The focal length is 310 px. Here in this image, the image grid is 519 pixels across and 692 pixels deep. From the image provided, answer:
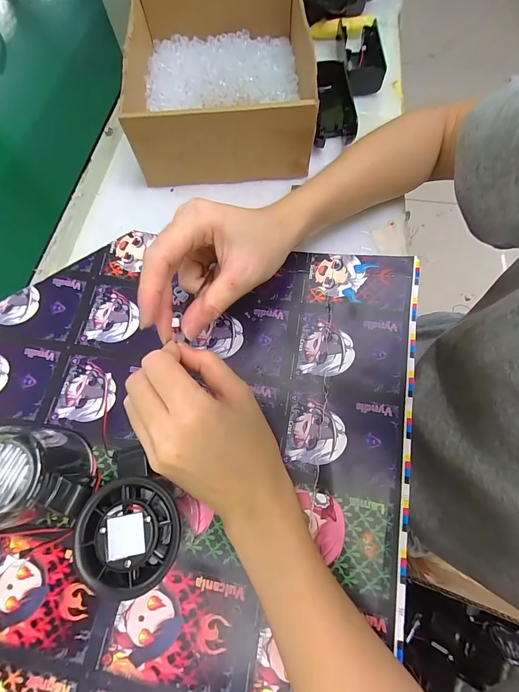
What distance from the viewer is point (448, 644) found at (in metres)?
0.46

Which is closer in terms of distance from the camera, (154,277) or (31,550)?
(154,277)

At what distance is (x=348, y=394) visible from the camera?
242 mm

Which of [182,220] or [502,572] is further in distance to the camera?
[502,572]

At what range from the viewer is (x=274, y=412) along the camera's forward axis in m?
0.24

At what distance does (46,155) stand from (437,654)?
1.18 metres

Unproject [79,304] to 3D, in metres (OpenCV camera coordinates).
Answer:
(-0.159, -0.037, 0.276)

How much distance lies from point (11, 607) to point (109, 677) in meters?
0.08

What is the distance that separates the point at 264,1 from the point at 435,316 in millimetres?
434

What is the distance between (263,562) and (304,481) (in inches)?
2.53

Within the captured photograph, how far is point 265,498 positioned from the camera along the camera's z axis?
0.574 ft

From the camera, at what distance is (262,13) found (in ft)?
1.24

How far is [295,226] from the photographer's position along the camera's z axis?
0.706 feet

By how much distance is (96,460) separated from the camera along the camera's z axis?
0.23 m

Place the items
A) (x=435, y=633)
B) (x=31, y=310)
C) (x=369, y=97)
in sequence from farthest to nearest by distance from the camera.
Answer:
(x=435, y=633) → (x=369, y=97) → (x=31, y=310)

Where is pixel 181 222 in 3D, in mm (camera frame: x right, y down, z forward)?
(-44, -70, 177)

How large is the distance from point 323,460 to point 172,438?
0.12 m

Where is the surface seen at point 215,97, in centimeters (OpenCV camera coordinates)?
(-5.1, -28.5, 35.8)

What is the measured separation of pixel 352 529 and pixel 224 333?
173 mm

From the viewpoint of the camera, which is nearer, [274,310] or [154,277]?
[154,277]

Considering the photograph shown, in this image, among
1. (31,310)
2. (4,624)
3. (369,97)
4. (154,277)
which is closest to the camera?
(154,277)

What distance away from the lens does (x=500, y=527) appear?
23.0 centimetres

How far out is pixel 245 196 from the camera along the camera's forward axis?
1.083 ft
